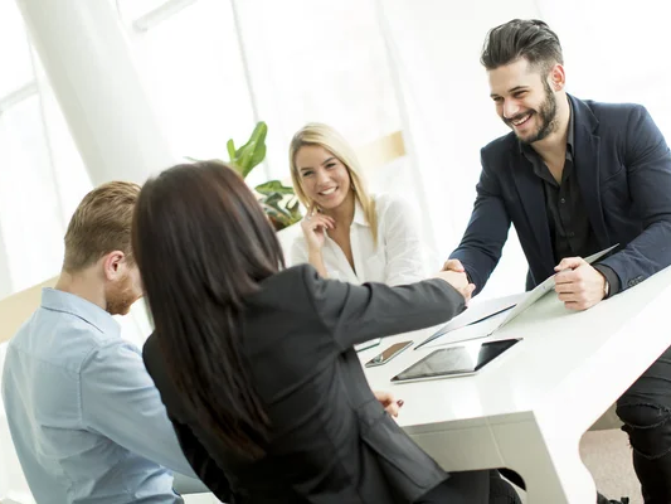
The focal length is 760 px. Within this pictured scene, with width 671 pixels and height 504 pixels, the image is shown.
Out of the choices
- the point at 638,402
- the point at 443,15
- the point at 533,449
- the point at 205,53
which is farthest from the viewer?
the point at 205,53

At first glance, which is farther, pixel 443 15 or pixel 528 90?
pixel 443 15

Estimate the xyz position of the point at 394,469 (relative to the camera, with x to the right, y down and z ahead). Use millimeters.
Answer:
(79, 290, 1007)

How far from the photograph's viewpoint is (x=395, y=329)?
1.08 metres

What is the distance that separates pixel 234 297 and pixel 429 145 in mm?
2491

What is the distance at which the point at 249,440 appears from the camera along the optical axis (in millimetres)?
1009

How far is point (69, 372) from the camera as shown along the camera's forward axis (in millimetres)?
1375

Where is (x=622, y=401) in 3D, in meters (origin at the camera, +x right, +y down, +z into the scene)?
(0.60, 0.31, 1.57)

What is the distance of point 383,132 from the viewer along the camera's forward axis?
3.80 meters

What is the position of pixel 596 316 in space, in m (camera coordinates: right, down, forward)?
(0.49, 0.12, 1.42)

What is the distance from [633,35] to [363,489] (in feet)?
7.61

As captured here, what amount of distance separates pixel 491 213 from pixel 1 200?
4.45 metres

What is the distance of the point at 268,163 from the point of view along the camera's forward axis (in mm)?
4371

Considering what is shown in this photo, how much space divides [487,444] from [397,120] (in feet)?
9.39

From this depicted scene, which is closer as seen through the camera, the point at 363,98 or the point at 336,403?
the point at 336,403

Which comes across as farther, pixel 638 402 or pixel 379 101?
pixel 379 101

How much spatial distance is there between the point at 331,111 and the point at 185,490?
260cm

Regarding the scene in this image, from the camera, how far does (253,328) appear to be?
100 centimetres

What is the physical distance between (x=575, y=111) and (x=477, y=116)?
129 cm

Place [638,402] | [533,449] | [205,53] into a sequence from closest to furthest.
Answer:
[533,449] < [638,402] < [205,53]

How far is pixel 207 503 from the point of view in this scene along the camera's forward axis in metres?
1.88

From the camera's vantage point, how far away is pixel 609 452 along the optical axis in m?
2.63

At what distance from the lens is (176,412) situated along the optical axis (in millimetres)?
1122
